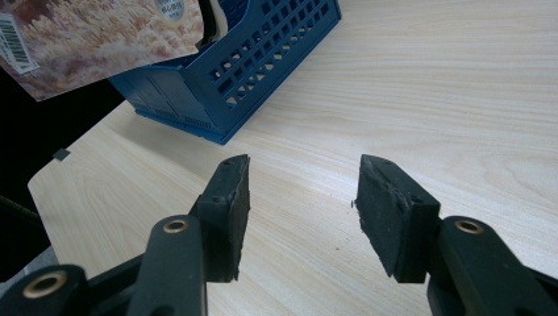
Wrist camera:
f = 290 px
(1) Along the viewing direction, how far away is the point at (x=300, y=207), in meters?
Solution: 0.220
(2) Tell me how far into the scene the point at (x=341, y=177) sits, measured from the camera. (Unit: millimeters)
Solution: 225
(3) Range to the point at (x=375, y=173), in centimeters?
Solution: 8.8
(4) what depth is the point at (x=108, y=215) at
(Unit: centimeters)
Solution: 31.0
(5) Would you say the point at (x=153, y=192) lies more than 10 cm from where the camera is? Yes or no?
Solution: Yes.
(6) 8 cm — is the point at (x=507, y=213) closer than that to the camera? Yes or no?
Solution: No.
